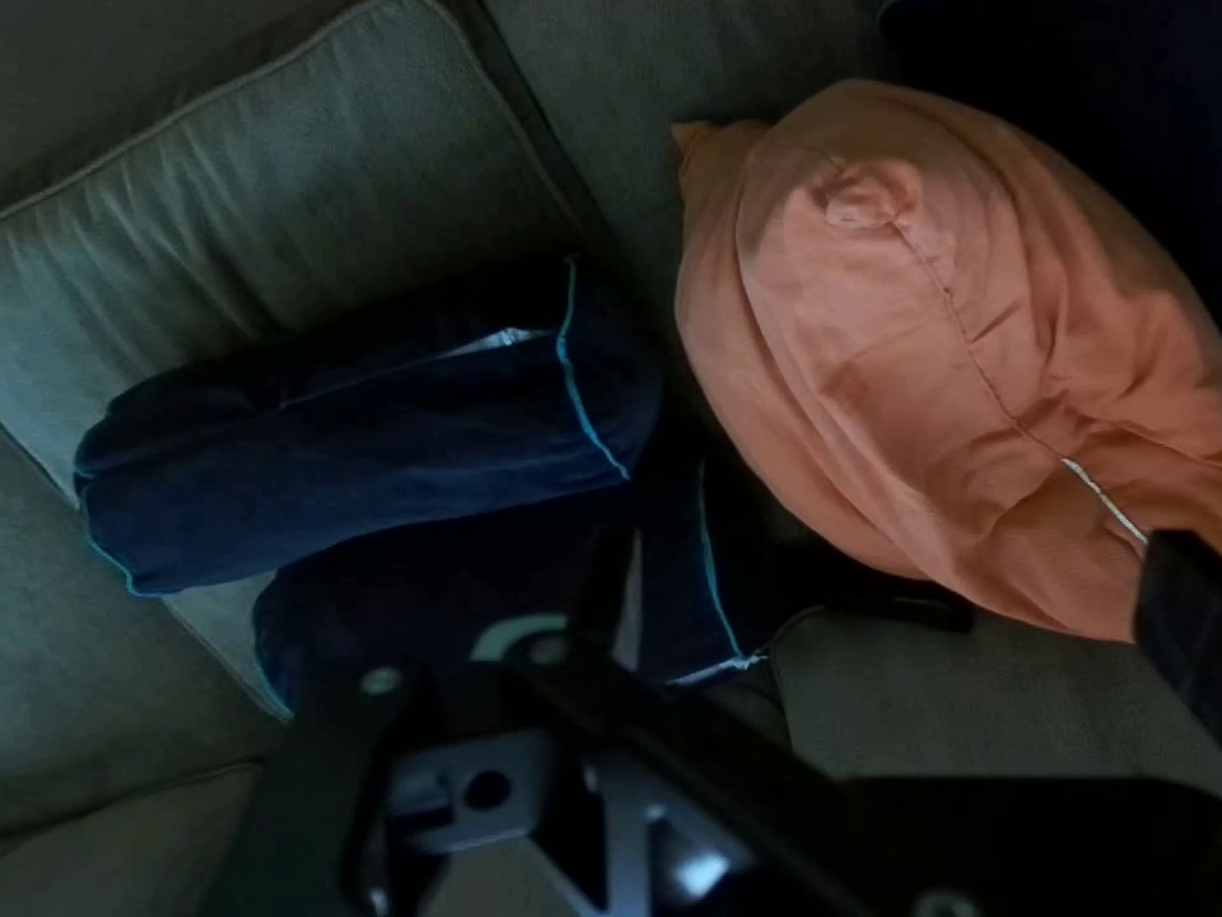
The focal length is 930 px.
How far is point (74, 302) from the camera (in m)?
0.746
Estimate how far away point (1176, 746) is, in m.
0.549
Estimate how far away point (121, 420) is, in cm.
67.3
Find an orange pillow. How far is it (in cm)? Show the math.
Location: (960, 354)
Endpoints: (763, 480), (1167, 254)
Span in the image = √((1167 - 763)² + (480 - 254)²) = 463 px
Real span ≈ 25.1 cm
Depth = focal length × real span / span in the image = 930 × 25.1 / 463 = 50.4 cm
